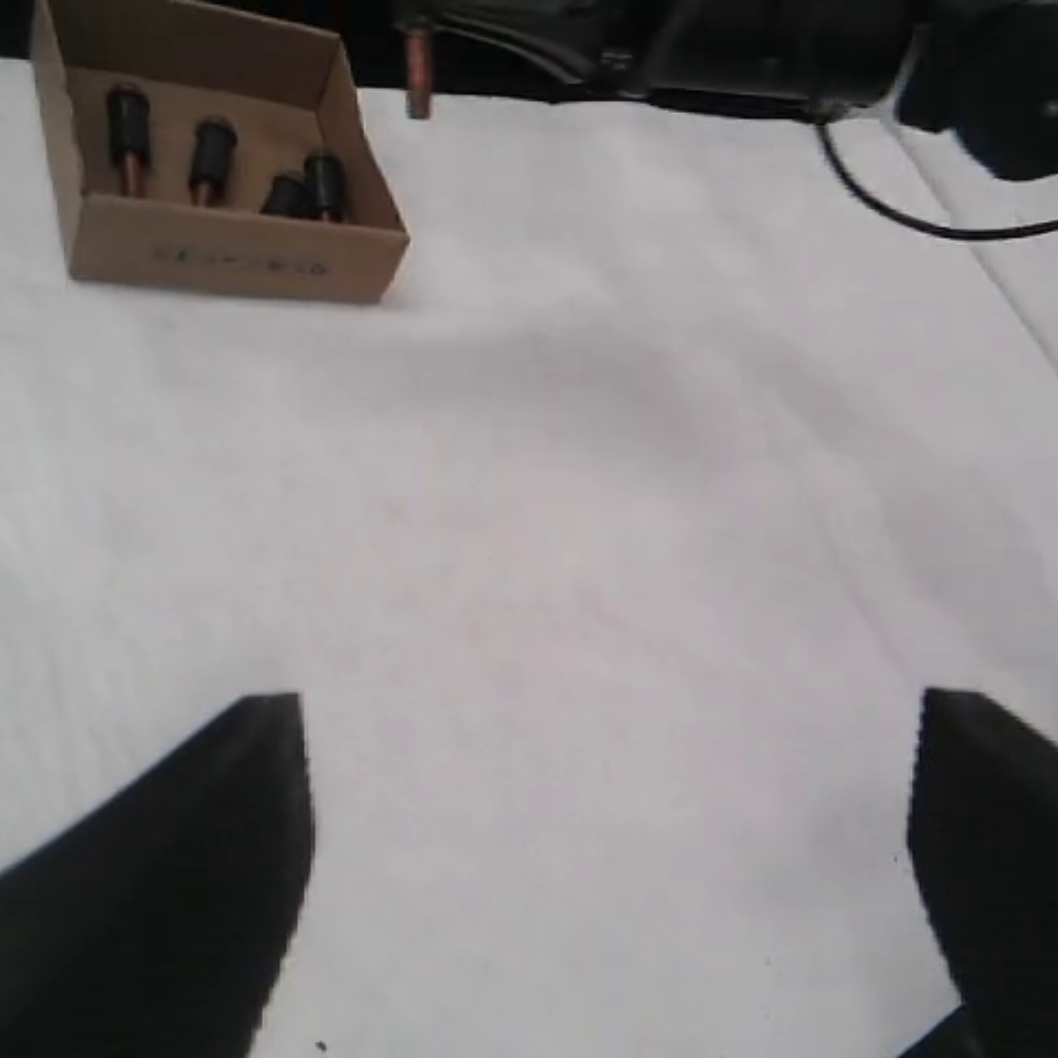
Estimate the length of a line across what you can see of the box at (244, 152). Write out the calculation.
True size ≈ 15.4 cm
Edge pixels: (47, 152), (371, 152)
Size in the image = 371 - 47 = 324 px
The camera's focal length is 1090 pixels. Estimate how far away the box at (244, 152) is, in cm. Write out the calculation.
Distance = focal length × true size / size in the image = 1090 × 15.4 / 324 = 51.8 cm
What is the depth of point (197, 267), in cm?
50.2
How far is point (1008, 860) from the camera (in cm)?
9.6
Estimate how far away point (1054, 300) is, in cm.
87.1
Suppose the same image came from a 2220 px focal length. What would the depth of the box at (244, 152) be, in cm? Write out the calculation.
Distance = focal length × true size / size in the image = 2220 × 15.4 / 324 = 105.5 cm
